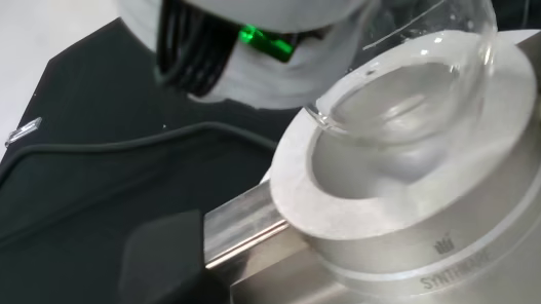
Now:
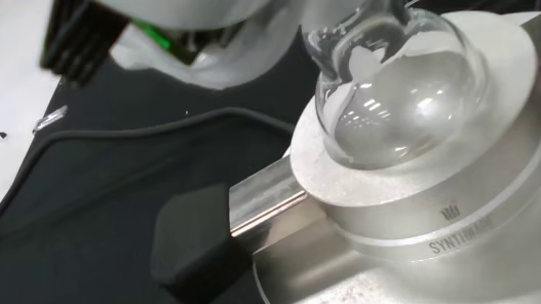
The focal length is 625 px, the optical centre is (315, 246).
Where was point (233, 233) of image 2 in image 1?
[208, 265]
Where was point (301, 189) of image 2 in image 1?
[281, 218]
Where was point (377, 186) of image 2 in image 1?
[363, 217]
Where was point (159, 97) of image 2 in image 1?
[137, 109]
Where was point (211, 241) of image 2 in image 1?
[183, 275]
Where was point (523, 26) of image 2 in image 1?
[519, 45]
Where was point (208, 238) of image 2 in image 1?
[180, 272]
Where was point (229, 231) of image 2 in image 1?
[203, 263]
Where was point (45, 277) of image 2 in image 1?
[15, 298]
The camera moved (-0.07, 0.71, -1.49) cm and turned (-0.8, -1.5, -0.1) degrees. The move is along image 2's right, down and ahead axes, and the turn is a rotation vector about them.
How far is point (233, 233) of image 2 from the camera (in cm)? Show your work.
Same point in image 1: (208, 265)
Lens distortion: small
Corrected for the turn = (208, 265) rotated by (0.8, 1.5, 0.1) degrees = (225, 256)
Disparity in y = 256 − 233 = 23 px
Pixels from centre = 256 − 246 = 10 px
Depth = (focal length × move down − pixels from centre × move ahead) ÷ disparity = (625 × 0.71 − 10 × (-1.49)) ÷ 23 = (443.75 − (-14.9)) ÷ 23 = 458.65 ÷ 23 = 19.9 cm
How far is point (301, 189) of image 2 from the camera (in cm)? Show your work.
Same point in image 1: (281, 218)
Lens distortion: small
Corrected for the turn = (281, 218) rotated by (0.8, 1.5, 0.1) degrees = (297, 209)
Disparity in y = 209 − 189 = 20 px
Pixels from centre = 209 − 246 = -37 px
Depth = (focal length × move down − pixels from centre × move ahead) ÷ disparity = (625 × 0.71 − (-37) × (-1.49)) ÷ 20 = (443.75 − 55.13) ÷ 20 = 388.62 ÷ 20 = 19.4 cm
